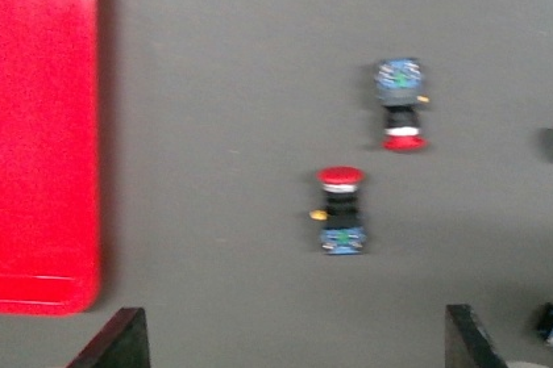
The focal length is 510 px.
Forward distance along the approach axis, fingertips to the red tray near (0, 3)? Measure in m. Just the number.

0.296

Sideways, where's the red tray compared to the fingertips? Measure in m.

left 0.281

Which way in the onboard image, up or down, gets the tool pointing at the red tray?

up

